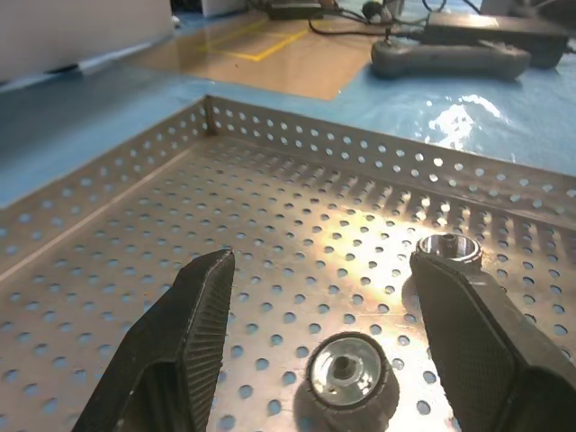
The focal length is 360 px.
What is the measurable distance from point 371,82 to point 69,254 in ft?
1.322

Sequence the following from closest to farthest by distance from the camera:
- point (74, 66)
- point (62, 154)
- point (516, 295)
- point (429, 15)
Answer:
point (516, 295) → point (62, 154) → point (74, 66) → point (429, 15)

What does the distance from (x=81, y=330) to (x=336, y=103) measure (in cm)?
33.8

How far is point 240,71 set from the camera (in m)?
0.498

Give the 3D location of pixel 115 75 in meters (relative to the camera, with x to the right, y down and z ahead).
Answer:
(-0.242, -0.203, 0.490)

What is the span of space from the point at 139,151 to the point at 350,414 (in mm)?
239

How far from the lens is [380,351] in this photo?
14.5 cm

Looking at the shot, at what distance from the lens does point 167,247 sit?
231 millimetres

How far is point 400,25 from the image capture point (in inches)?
28.86

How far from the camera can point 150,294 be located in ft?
0.663

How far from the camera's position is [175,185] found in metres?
0.285

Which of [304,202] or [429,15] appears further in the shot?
[429,15]

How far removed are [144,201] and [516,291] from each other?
0.256 metres

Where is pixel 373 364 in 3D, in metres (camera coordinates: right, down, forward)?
(0.034, 0.058, 0.143)

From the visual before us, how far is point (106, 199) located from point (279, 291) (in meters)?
0.151

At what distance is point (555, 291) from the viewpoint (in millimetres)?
204

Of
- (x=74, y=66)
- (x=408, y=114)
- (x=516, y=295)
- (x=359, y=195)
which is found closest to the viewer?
(x=516, y=295)

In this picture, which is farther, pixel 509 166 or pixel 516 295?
pixel 509 166

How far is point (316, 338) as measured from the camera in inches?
7.17

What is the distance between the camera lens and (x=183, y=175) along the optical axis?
0.296m

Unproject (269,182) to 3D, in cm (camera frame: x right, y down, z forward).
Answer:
(-1.6, -3.1, 29.0)

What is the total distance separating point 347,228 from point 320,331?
0.086m
